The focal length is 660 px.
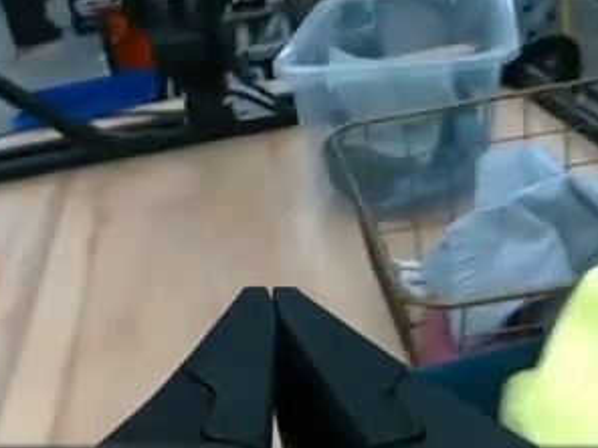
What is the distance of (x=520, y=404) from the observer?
238 millimetres

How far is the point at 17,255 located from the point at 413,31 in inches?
19.18

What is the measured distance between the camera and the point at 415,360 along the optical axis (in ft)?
1.414

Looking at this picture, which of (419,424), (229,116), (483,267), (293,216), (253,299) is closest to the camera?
(419,424)

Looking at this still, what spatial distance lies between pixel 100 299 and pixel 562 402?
41.0 centimetres

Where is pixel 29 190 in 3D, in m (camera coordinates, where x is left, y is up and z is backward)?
(0.330, 0.041, -0.763)

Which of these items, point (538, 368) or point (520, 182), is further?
point (520, 182)

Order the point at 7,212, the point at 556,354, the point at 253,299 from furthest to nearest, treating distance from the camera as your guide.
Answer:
the point at 7,212, the point at 556,354, the point at 253,299

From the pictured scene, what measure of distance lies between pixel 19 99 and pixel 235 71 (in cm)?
26.7

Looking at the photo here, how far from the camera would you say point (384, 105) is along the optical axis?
53.8 cm

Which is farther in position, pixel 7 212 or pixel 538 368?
pixel 7 212

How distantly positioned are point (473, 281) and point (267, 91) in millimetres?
505

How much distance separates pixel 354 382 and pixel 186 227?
577 millimetres

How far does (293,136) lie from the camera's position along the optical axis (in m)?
0.799

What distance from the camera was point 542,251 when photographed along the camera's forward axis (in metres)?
0.376

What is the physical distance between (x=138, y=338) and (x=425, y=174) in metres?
0.275

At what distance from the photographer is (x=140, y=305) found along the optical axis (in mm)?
533

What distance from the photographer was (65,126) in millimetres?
785

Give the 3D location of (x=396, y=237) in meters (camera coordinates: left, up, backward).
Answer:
(-0.081, -0.011, -0.580)

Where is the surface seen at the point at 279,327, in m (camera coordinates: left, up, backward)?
(0.003, -0.014, -0.089)

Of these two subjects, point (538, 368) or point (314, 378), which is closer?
point (314, 378)

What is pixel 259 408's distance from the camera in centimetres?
6.6

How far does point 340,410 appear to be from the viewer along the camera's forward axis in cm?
6.9
